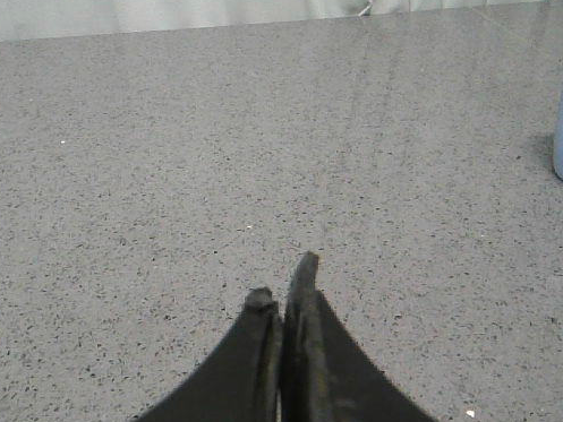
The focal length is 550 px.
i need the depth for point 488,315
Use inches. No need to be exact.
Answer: approx. 13 inches
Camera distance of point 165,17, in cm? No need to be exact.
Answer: approx. 74 centimeters
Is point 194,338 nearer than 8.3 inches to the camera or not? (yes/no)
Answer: no
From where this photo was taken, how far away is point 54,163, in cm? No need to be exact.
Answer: approx. 48 centimeters
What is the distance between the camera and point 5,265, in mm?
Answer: approx. 375 millimeters
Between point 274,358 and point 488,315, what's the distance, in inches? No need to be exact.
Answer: approx. 10 inches
